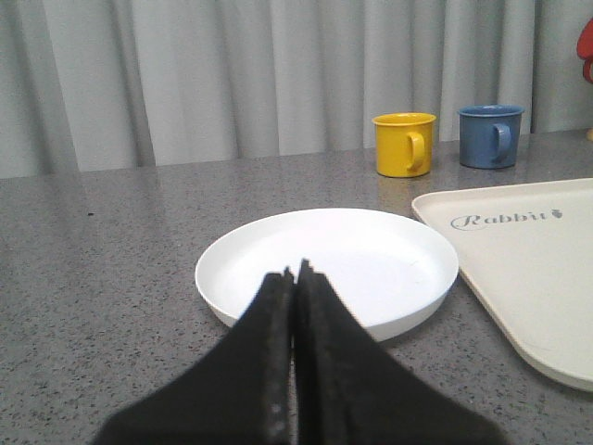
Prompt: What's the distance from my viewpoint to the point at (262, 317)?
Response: About 9.4 centimetres.

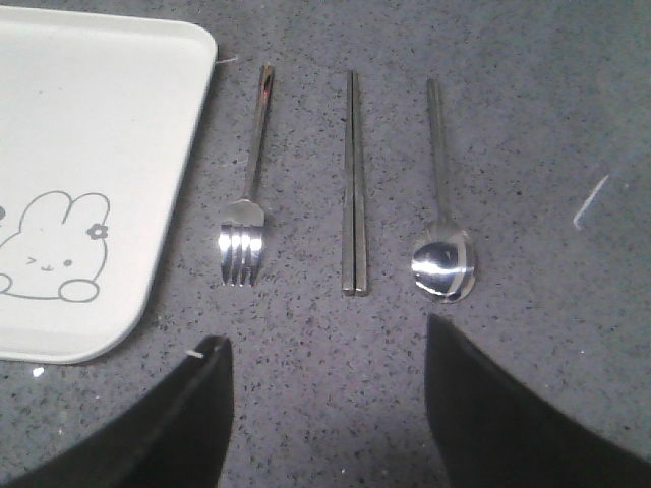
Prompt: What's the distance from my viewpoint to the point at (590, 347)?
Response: About 26.5 centimetres.

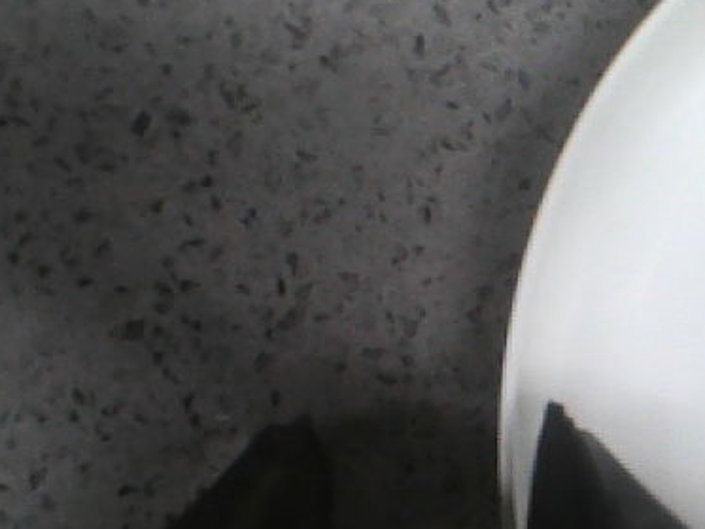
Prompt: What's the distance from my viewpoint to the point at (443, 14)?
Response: About 14.4 centimetres.

